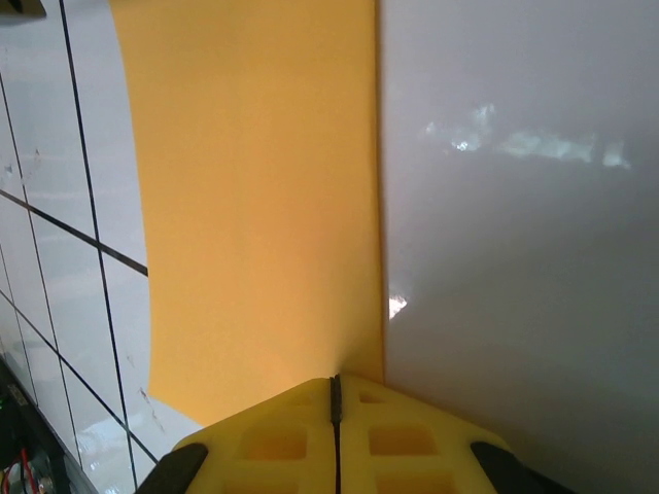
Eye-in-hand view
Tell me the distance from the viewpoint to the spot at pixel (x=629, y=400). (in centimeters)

5.7 cm

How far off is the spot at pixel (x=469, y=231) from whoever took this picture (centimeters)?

6.7 cm

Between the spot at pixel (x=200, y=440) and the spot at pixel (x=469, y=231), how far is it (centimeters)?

5.5 cm

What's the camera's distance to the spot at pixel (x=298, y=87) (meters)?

0.082 m

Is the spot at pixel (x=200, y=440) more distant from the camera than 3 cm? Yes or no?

Yes

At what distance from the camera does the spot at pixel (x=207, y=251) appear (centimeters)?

11.6 cm

